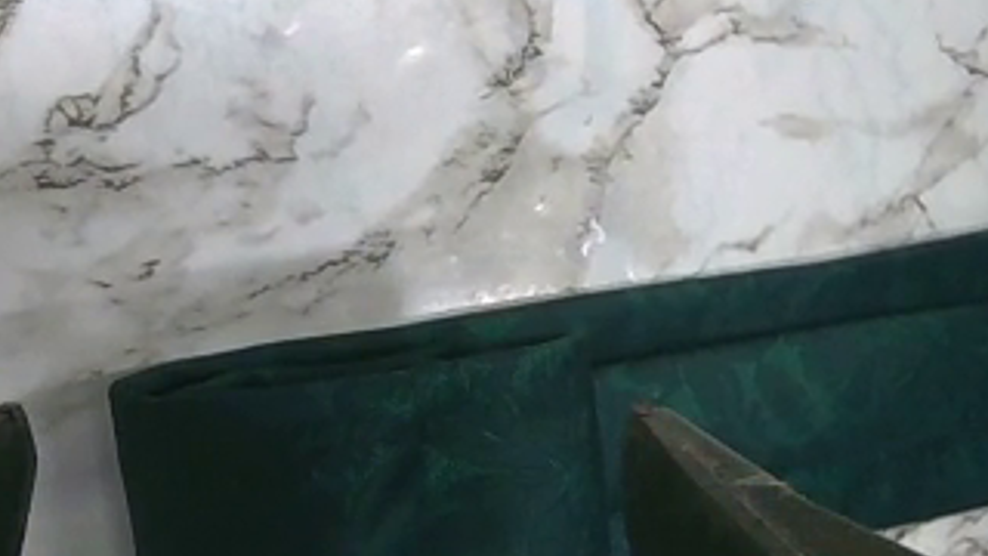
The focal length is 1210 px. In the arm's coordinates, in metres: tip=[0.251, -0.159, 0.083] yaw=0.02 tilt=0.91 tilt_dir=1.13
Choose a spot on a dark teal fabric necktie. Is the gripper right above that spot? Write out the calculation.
Dark teal fabric necktie: pixel (378, 514)
Where the gripper would land: (202, 388)
Offset right in the picture ~ 0.023 m
Offset up in the picture ~ -0.018 m
Picture right, in the arm's axes = (cos(yaw), sin(yaw)) = (cos(0.02), sin(0.02)) = (1.000, 0.020)
Picture up, in the arm's axes = (-sin(yaw), cos(yaw)) = (-0.020, 1.000)
Move = offset right * picture right + offset up * picture up = 0.023 * (1.000, 0.020) + (-0.018) * (-0.020, 1.000) = (0.023, -0.018) m
Target = tip + move = (0.251, -0.159) + (0.023, -0.018) = (0.274, -0.177) m
Distance to move = sqrt(0.023**2 + (-0.018)**2) = 0.029 m
Lined up (within 0.02 m)? 0.029 >= 0.02, so no
